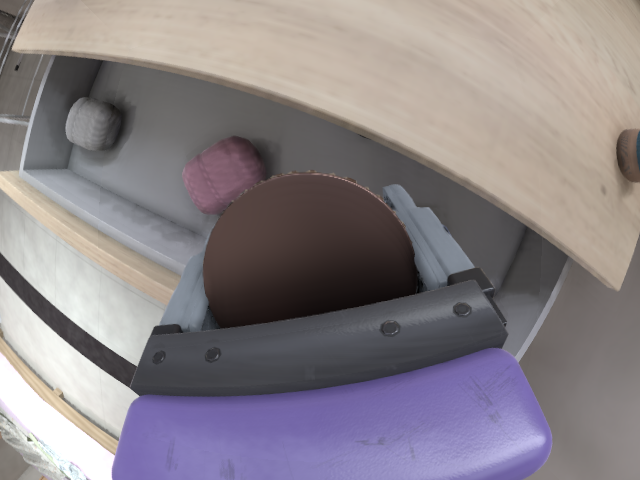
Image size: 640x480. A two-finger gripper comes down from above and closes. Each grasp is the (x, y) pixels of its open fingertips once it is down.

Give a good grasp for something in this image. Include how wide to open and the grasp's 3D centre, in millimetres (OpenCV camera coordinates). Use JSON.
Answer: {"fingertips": [[83, 150], [109, 96]], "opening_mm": 87, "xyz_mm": [-311, -161, 281]}

